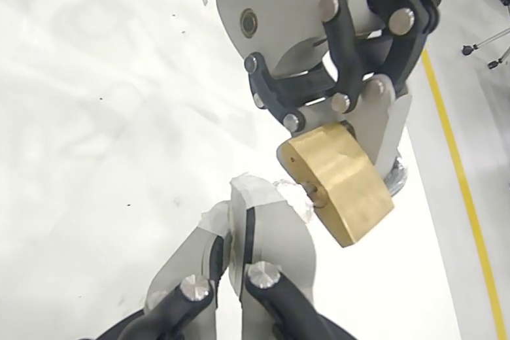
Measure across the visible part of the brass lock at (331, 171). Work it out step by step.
True size ~ 4.9 cm
Opposite edges: (305, 133), (372, 228)
Size in pixels = sqrt((372 - 305)**2 + (228 - 133)**2) = 116 px
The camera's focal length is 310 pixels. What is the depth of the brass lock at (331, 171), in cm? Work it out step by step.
Distance from the camera = focal length * true size / size in pixels = 310 * 4.9 / 116 = 13.1 cm
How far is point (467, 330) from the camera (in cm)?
147.8
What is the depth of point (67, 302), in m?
0.241
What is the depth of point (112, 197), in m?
0.275
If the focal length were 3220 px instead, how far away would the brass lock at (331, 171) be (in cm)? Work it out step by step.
Distance from the camera = focal length * true size / size in pixels = 3220 * 4.9 / 116 = 136.0 cm
